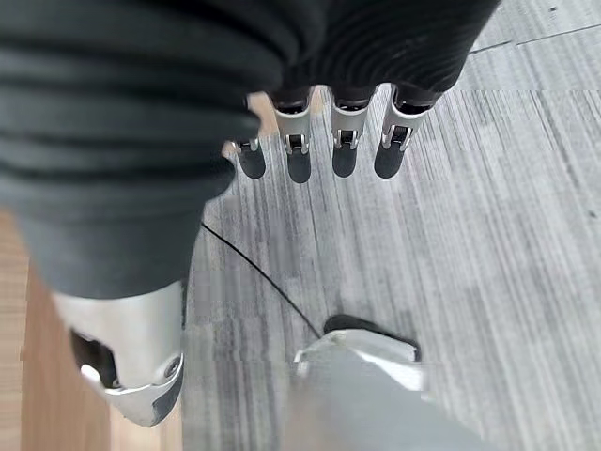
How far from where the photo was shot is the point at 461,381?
520mm

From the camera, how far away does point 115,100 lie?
0.129ft

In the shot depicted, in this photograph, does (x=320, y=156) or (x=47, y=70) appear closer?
(x=47, y=70)

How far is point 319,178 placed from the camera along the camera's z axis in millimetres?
655

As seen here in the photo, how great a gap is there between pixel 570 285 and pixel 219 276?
661mm

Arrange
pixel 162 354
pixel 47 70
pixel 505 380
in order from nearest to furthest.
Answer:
pixel 47 70 → pixel 162 354 → pixel 505 380

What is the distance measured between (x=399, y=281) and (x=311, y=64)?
56.9 cm

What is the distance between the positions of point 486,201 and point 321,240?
32.6cm

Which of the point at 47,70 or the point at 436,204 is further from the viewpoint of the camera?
the point at 436,204

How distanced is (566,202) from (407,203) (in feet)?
0.92

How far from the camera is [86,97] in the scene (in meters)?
0.04

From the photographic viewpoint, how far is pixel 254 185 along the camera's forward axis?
2.245 ft

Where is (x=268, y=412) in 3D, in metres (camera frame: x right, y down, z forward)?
(-0.032, 0.330, 0.569)

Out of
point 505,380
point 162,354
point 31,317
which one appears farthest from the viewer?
point 31,317

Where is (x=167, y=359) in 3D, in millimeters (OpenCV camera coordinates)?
(-27, 28, 68)

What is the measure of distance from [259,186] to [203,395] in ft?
1.50

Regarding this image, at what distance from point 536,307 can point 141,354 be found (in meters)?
0.67

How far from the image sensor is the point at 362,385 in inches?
5.90

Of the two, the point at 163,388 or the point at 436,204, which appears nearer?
the point at 163,388

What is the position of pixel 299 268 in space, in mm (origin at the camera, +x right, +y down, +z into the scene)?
(29, 60, 620)

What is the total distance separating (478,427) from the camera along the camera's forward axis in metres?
0.50

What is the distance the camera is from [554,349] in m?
0.50

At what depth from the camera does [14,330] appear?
627 mm
